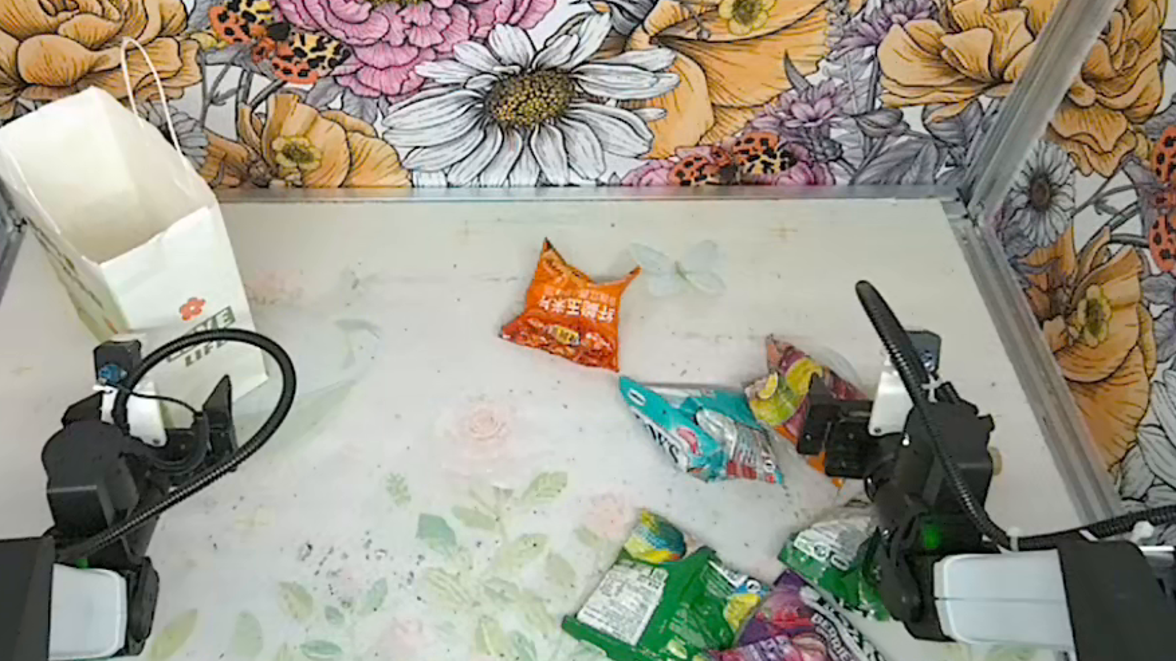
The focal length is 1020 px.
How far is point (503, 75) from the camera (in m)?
1.15
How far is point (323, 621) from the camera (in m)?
0.90
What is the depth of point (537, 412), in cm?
104.2
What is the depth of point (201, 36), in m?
1.10
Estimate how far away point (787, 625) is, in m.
0.86
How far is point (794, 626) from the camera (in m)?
0.85
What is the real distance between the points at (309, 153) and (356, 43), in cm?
17.6
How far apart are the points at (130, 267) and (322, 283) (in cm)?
33.8
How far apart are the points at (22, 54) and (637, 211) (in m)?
0.73
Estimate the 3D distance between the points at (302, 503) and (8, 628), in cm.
49.0
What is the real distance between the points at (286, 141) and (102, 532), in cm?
64.0
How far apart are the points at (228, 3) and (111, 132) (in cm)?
19.1
